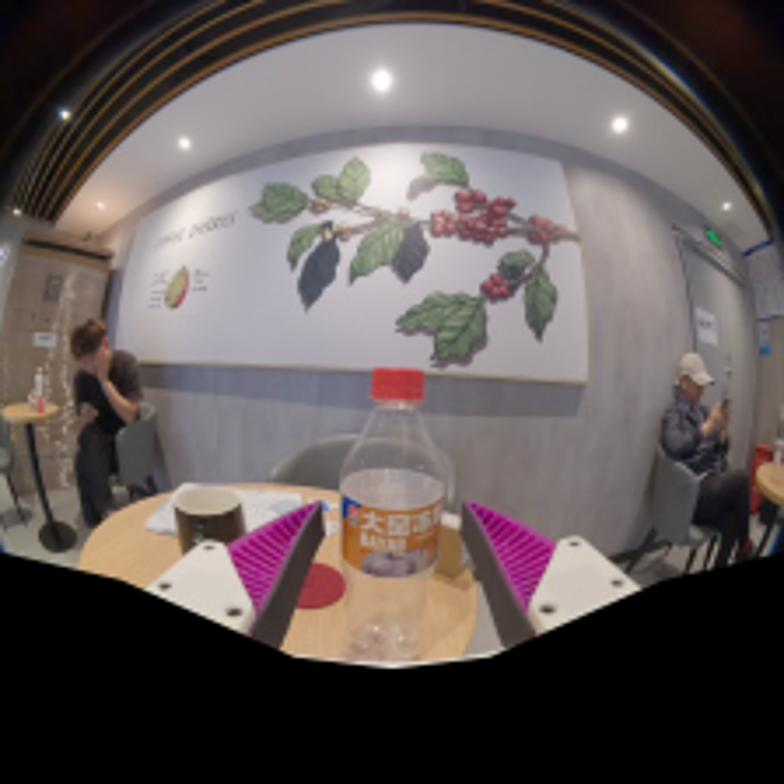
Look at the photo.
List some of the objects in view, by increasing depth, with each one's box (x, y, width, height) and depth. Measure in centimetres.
- clear plastic bottle: [340, 368, 104, 294]; 16.4 cm
- black cup: [175, 486, 70, 67]; 26.1 cm
- red round coaster: [298, 564, 48, 45]; 29.8 cm
- white paper: [147, 483, 157, 53]; 49.5 cm
- gray chair: [270, 434, 188, 77]; 110.4 cm
- coffee plant wall picture: [119, 144, 469, 241]; 124.2 cm

